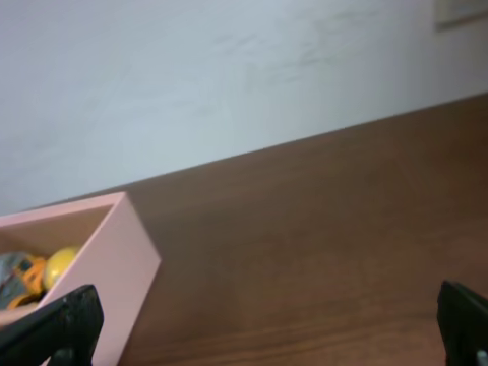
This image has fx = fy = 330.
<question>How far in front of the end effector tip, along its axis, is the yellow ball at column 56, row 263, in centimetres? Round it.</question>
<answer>Around 21 centimetres to go.</answer>
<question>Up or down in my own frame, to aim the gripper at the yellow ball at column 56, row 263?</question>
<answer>Shift down.</answer>
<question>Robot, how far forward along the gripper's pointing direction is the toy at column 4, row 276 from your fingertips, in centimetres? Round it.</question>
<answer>Roughly 19 centimetres ahead of the tips.</answer>
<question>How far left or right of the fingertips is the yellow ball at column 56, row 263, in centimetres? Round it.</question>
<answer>Approximately 22 centimetres left.</answer>
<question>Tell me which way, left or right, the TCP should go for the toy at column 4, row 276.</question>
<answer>Going by the photo, left.</answer>
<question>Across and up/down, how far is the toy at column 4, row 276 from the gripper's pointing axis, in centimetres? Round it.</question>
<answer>Move the gripper 26 centimetres left and 16 centimetres down.</answer>
